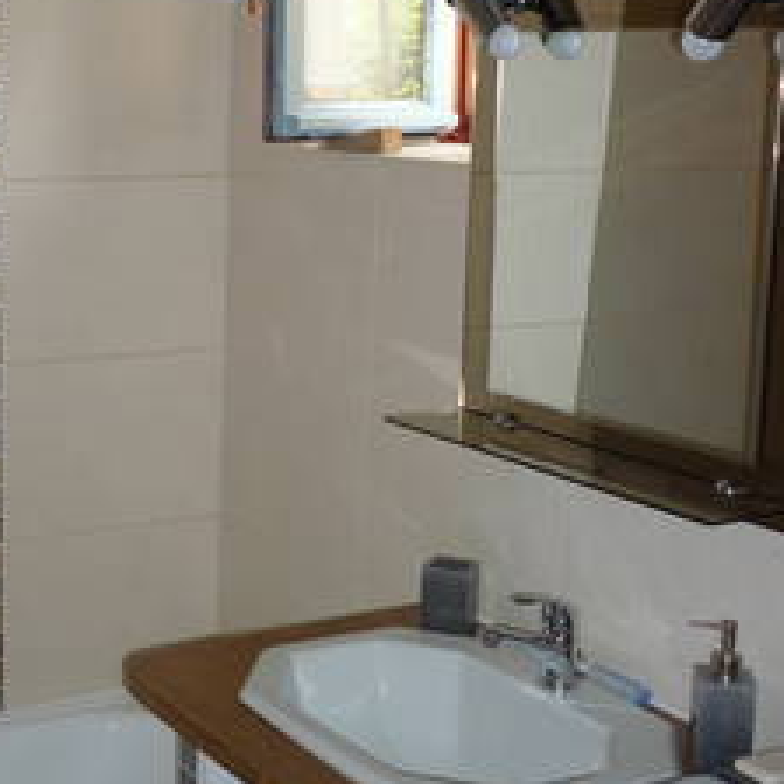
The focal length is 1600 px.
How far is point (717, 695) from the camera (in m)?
1.681
